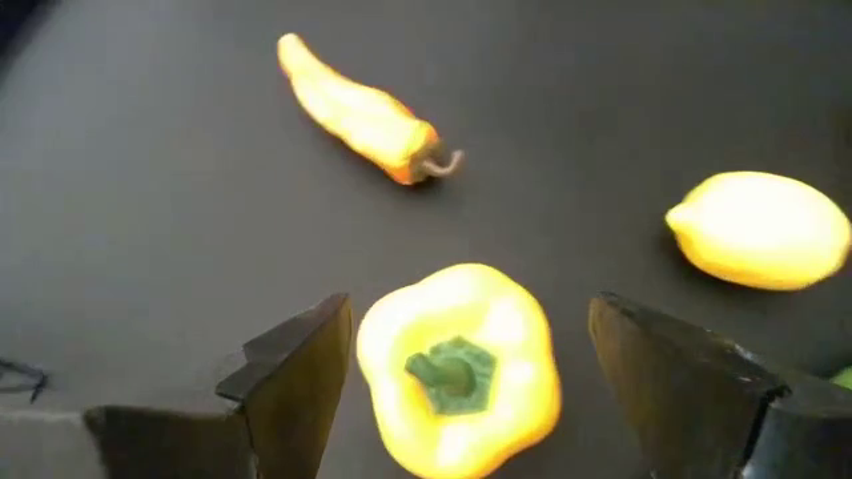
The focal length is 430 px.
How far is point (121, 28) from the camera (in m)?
0.303
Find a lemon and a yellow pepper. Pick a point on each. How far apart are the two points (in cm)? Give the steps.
Lemon: at (762, 230), depth ~ 18.2 cm
Yellow pepper: at (457, 363), depth ~ 14.3 cm
Gap across the image ~ 14.0 cm
Depth gap = 18.2 - 14.3 = 3.9 cm
Total distance = sqrt(gap across the image**2 + depth gap**2) = sqrt(14.0**2 + 3.9**2) = 14.5 cm
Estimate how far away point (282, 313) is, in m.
0.229
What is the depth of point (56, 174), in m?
0.266
